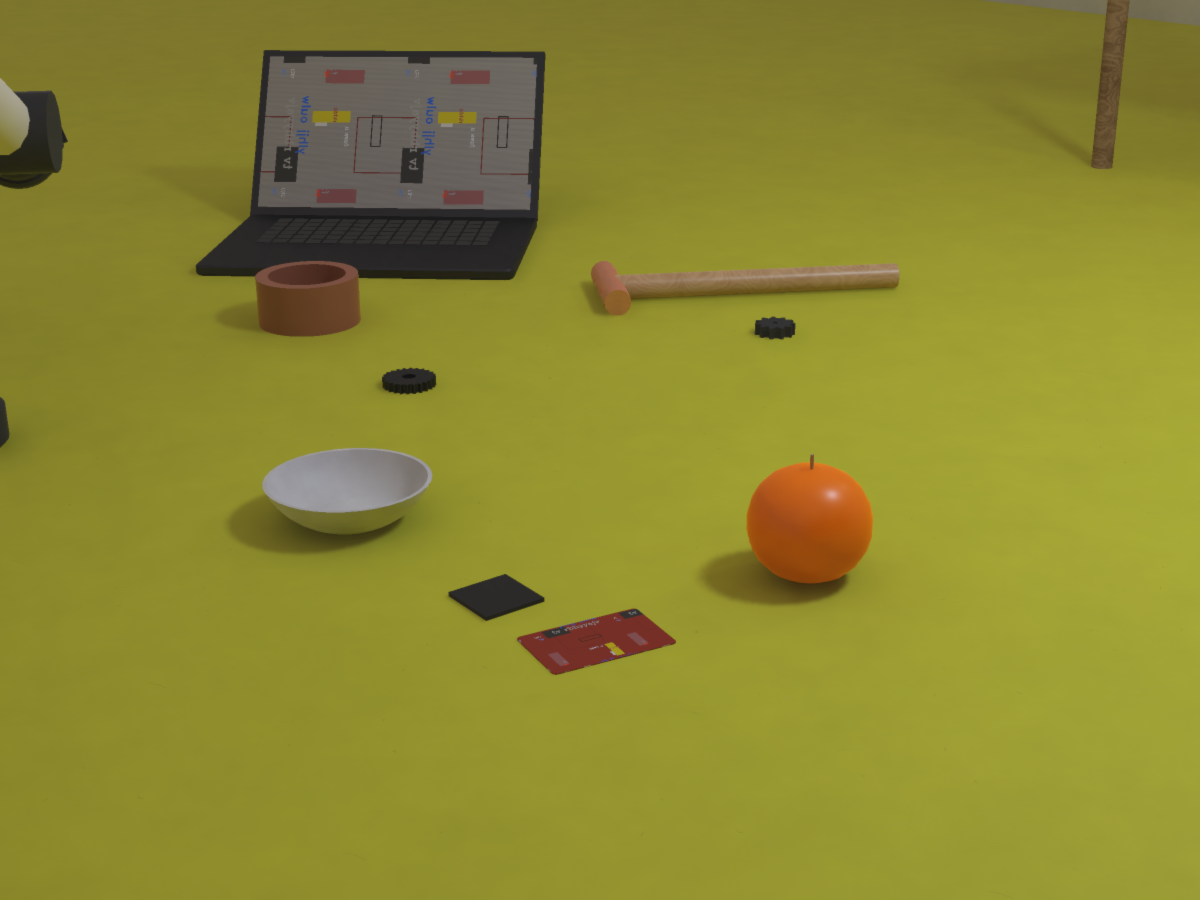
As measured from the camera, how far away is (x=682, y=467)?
1.336 metres

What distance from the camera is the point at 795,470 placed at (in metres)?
1.128

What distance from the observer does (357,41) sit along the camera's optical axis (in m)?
3.487

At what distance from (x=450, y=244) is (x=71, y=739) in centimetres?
104.5

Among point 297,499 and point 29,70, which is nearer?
point 297,499

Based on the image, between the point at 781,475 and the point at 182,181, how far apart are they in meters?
1.398

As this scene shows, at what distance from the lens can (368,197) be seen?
206.1 cm

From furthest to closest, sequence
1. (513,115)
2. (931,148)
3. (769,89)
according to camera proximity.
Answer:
1. (769,89)
2. (931,148)
3. (513,115)

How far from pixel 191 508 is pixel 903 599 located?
52.4cm

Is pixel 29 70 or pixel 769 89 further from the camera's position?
pixel 29 70

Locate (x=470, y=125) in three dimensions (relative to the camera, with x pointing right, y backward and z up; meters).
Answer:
(-0.156, -2.071, 0.391)

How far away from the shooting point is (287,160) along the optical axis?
6.817ft

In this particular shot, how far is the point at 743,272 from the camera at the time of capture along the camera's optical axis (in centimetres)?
176.6

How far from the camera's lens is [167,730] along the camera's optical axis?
3.193ft

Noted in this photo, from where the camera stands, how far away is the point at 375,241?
1939mm

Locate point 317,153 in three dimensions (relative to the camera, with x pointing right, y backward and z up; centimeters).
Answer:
(-34.2, -207.7, 35.8)

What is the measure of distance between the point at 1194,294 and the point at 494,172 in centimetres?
81.1

